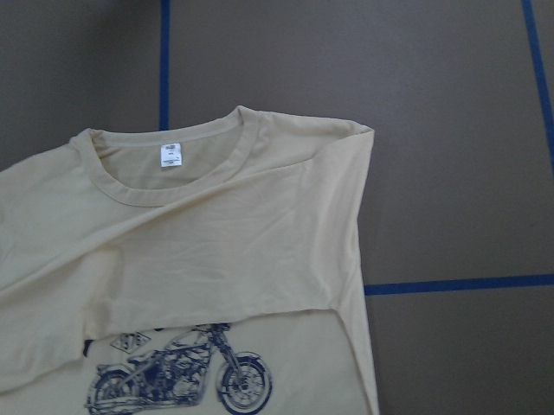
3D distance between the point at (473, 345) and the point at (83, 83):
48 centimeters
the point at (497, 74) z-depth:
42 centimeters
measured depth of the point at (420, 132):
41 centimeters
the point at (83, 83) z distance from camera:
45 centimeters
the point at (375, 328) ↔ the point at (497, 74) distance:
29 centimeters
the point at (275, 329) distance to camera:
38 centimeters
